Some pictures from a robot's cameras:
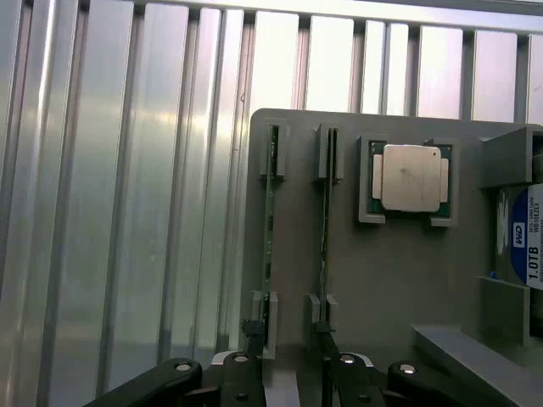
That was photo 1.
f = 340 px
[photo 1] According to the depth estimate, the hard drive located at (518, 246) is 199 mm from the camera.
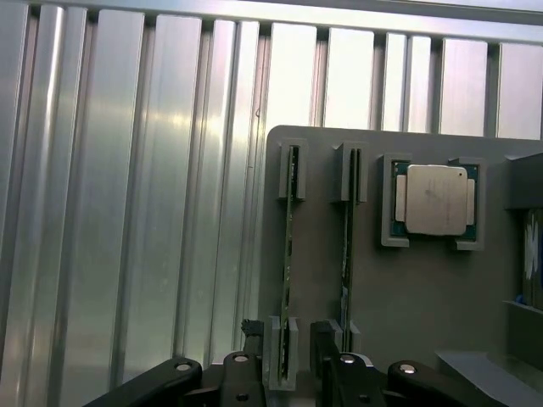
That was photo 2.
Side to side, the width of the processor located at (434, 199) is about 51 mm.
